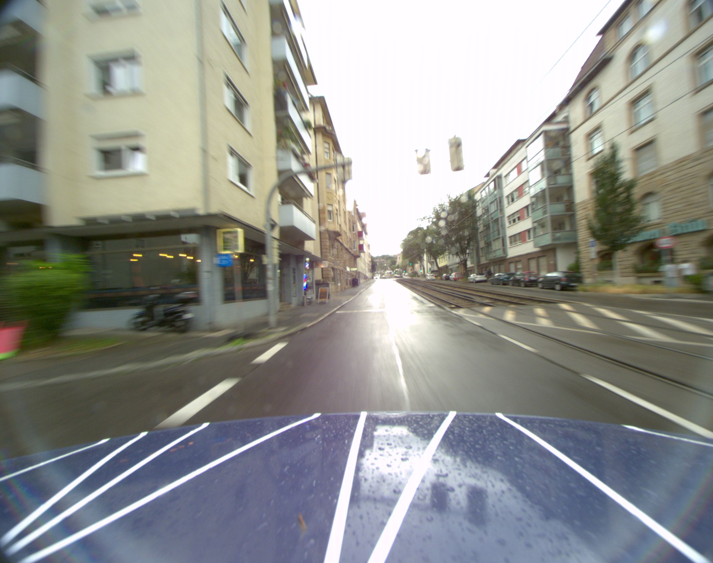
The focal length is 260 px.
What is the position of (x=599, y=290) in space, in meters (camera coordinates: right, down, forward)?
(14.98, 0.56, 15.71)

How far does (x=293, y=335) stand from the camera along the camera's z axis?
27.2 feet

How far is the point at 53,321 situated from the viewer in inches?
230

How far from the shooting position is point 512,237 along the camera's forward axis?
35.3 meters

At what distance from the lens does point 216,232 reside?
881 centimetres

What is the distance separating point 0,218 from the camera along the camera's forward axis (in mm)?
9134

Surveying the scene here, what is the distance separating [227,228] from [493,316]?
10.3m

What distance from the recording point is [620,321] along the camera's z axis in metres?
7.89

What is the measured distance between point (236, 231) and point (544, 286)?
75.6 ft

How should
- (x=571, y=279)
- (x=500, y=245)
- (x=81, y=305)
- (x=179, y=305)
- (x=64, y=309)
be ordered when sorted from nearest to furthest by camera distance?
(x=64, y=309), (x=81, y=305), (x=179, y=305), (x=571, y=279), (x=500, y=245)

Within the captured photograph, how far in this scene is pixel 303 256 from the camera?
648 inches

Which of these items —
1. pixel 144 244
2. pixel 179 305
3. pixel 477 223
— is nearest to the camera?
pixel 179 305

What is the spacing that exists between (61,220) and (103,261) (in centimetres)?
182

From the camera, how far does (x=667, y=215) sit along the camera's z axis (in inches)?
613

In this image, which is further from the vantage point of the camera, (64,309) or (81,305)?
(81,305)

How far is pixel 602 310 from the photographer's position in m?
10.5

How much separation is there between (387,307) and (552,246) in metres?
21.7

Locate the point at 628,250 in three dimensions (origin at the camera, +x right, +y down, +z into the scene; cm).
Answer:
(1955, -223, 1824)

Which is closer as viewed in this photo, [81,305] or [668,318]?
[81,305]

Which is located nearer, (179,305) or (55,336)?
(55,336)

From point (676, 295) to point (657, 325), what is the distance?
8.82m

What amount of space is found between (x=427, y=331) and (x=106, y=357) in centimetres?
836

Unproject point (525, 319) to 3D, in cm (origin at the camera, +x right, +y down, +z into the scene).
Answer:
(606, 137, 922)
